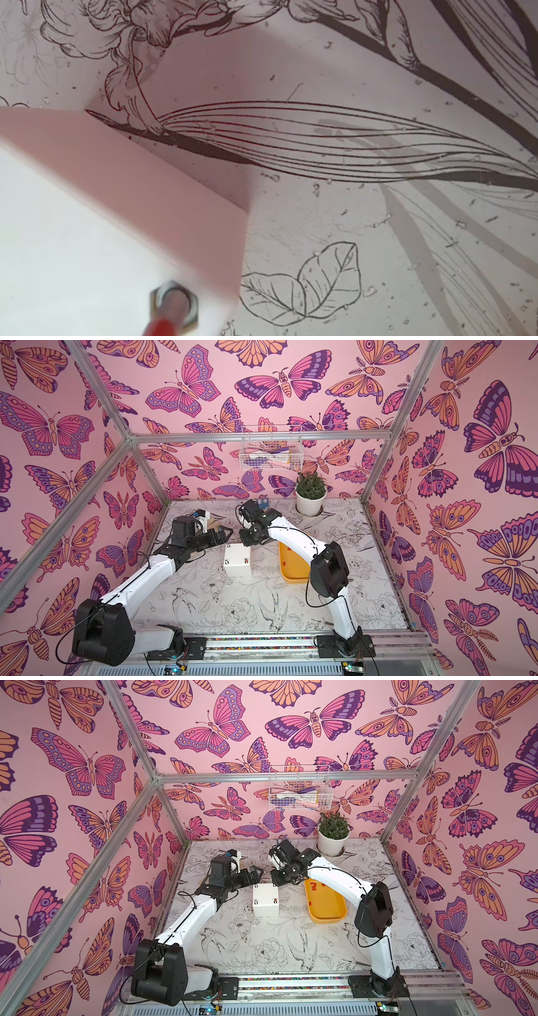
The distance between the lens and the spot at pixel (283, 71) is 22.7cm.
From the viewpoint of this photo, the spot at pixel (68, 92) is 22.4cm away.
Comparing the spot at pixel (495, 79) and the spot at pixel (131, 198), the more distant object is the spot at pixel (495, 79).
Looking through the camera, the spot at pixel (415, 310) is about 24.0cm away.
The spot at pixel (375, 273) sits 23.8cm from the camera.
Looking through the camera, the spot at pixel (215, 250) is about 14.5cm away.
